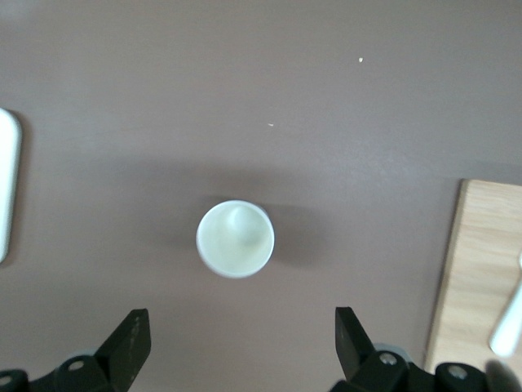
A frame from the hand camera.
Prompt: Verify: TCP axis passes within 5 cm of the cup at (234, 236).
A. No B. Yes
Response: B.

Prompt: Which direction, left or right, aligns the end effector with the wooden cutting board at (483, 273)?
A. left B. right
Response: B.

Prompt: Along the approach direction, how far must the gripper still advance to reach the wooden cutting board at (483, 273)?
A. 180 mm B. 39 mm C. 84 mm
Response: A.

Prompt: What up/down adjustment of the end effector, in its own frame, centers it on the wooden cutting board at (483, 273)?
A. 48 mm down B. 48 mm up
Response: A.

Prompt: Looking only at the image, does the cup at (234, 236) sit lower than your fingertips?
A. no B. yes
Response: A.

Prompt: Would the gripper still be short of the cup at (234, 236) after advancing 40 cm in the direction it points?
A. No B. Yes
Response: A.

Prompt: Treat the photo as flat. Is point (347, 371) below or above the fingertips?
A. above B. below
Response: B.

